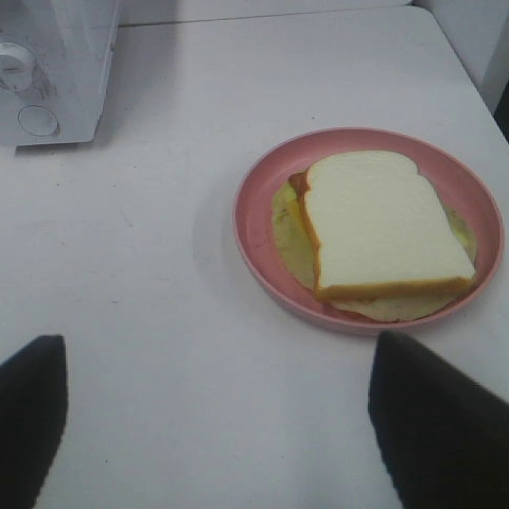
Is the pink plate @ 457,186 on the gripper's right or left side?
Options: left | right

right

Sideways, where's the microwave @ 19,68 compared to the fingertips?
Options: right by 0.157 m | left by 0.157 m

left by 0.157 m

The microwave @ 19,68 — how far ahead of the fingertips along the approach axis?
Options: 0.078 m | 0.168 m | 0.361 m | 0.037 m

0.361 m

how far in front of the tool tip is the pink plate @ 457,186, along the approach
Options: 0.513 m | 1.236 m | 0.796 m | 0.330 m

0.330 m

